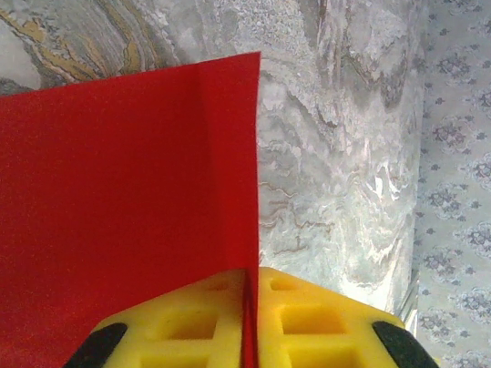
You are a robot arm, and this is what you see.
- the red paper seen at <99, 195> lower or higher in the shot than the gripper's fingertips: Higher
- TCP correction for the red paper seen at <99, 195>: Left 45 millimeters and up 13 millimeters
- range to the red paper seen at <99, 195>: 108 millimeters
